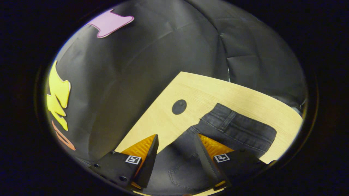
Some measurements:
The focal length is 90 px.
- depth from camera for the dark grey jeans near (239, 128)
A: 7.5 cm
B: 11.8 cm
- B
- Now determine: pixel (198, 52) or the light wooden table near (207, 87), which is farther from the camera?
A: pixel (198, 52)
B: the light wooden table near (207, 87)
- A
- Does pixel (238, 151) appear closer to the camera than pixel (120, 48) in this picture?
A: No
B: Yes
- B
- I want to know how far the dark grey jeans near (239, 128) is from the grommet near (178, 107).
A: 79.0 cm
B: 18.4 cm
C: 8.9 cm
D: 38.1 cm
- B
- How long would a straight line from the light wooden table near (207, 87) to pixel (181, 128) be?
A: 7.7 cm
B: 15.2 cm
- B
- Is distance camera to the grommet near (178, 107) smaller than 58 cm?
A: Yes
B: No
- A
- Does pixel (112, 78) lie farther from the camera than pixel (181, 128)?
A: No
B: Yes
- B
